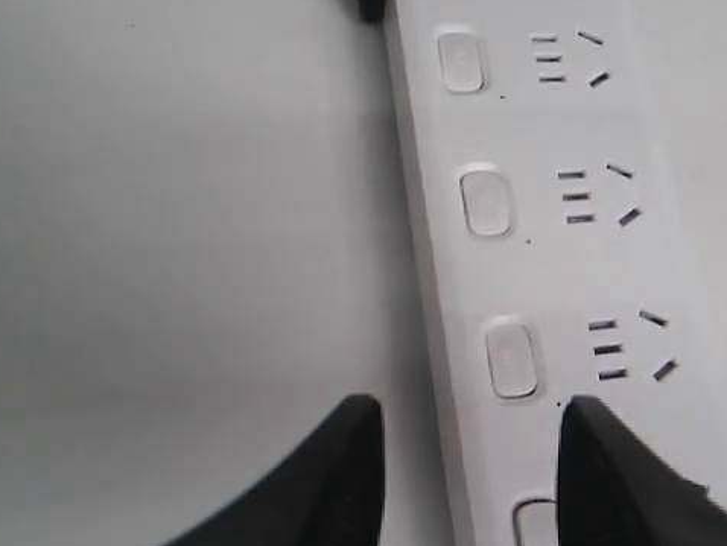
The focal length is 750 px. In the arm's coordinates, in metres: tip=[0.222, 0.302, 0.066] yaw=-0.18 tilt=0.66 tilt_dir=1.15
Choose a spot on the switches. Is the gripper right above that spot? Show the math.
Switches: at (513, 361)
Going straight down, the gripper lands at: (405, 491)
Gap right in the image ≈ 0.021 m
Gap up in the image ≈ 0.031 m
Image right, in the arm's axes = (cos(yaw), sin(yaw)) = (cos(-0.18), sin(-0.18)) = (0.984, -0.179)
Image up, in the arm's axes = (-sin(yaw), cos(yaw)) = (0.179, 0.984)
Move = gap right × image right + gap up × image up = 0.021 × (0.984, -0.179) + 0.031 × (0.179, 0.984) = (0.026, 0.027) m
New position = tip + move = (0.222, 0.302) + (0.026, 0.027) = (0.248, 0.329) m
Length of the move = √(0.026² + 0.027²) = 0.037 m
Lined up (within 0.02 m)? 0.037 ≥ 0.02, so no
